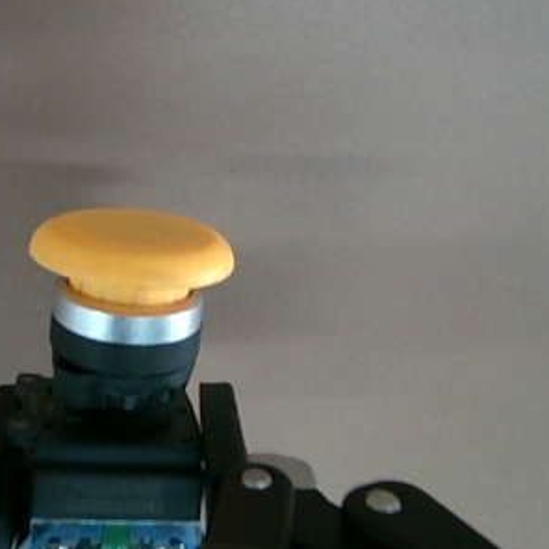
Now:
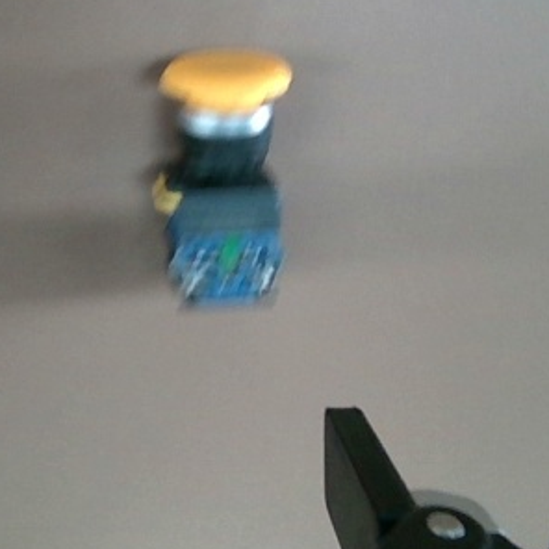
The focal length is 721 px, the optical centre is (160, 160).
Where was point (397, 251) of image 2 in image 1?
[356, 324]
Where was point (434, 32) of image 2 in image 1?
[412, 69]
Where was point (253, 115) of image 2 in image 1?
moved
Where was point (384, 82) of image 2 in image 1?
[349, 125]
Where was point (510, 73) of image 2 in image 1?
[500, 123]
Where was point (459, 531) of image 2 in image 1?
on the gripper
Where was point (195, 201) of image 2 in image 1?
moved
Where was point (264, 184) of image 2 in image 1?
moved
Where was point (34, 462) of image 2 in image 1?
out of view
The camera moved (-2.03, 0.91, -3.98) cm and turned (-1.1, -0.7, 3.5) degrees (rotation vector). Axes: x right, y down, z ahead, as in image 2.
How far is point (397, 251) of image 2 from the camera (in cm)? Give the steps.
In image 1: (356, 324)
Lens distortion: small
Corrected for the turn = (356, 324) rotated by (1.1, 0.7, -3.5) degrees = (374, 298)
Parallax in y = 298 − 251 = 47 px
Pixels from centre = 298 − 160 = 138 px
Depth = (focal length × move down − pixels from centre × move ahead) ÷ parallax = (721 × 0.91 − 138 × (-3.98)) ÷ 47 = (656.11 − (-549.24)) ÷ 47 = 1205.35 ÷ 47 = 25.6 cm
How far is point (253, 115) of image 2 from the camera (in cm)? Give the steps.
In image 1: it moved, so can't triangulate
Depth by eye ≈ 21.6 cm
